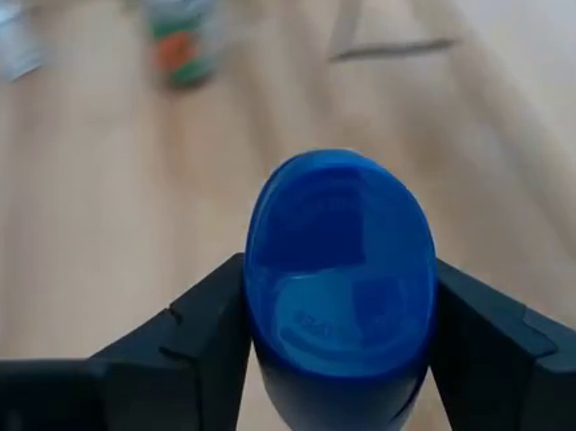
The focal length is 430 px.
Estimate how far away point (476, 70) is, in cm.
49.0
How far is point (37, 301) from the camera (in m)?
0.296
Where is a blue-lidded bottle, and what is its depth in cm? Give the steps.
Position in the image: (341, 252)
Endpoints: (245, 290), (434, 290)
Apparent size = 434 - 245 = 189 px
Physical size: about 3.8 cm
Distance = focal length * physical size / apparent size = 430 * 3.8 / 189 = 8.6 cm
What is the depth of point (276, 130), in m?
0.405
